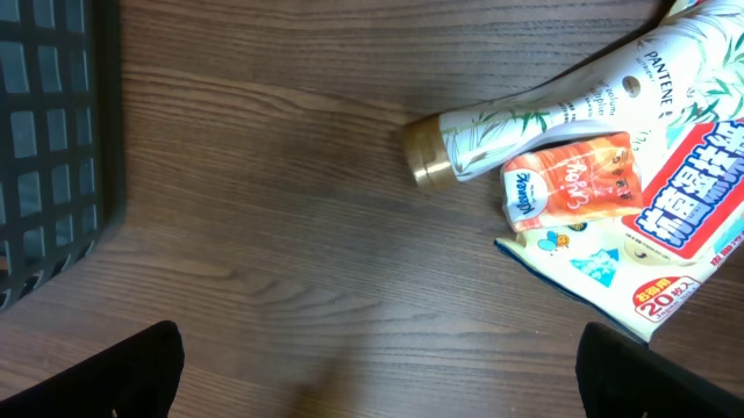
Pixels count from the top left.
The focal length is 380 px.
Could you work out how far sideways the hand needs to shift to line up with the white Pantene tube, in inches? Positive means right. 6.1
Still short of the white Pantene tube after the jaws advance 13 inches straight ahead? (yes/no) no
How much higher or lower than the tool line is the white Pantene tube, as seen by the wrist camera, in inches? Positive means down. -1.8
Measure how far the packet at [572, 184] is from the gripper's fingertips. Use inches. 7.6
